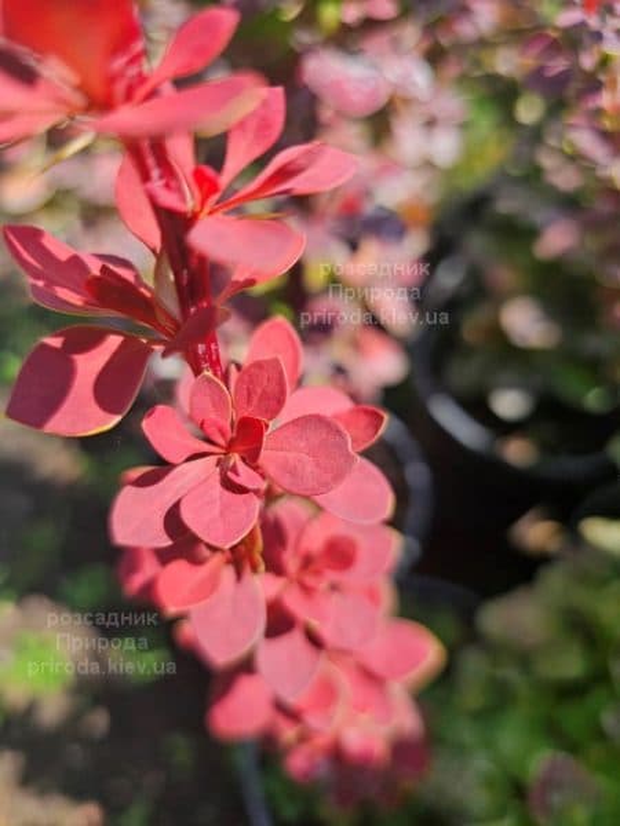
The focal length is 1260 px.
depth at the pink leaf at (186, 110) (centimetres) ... 16.2
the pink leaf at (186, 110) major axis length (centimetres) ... 2.2
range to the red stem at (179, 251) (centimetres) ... 20.5
